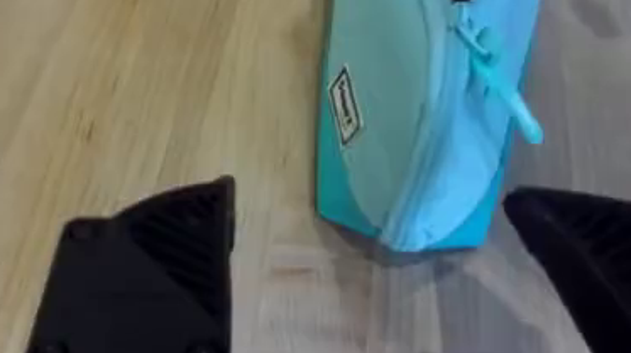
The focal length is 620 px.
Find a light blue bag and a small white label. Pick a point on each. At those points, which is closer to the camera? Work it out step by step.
Light blue bag: pixel (422, 103), depth ≈ 22.4 cm
Small white label: pixel (342, 95), depth ≈ 27.6 cm
Compare the depths: 22.4 < 27.6
Closer: light blue bag
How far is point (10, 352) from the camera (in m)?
0.255
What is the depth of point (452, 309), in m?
0.266
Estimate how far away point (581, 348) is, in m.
0.258
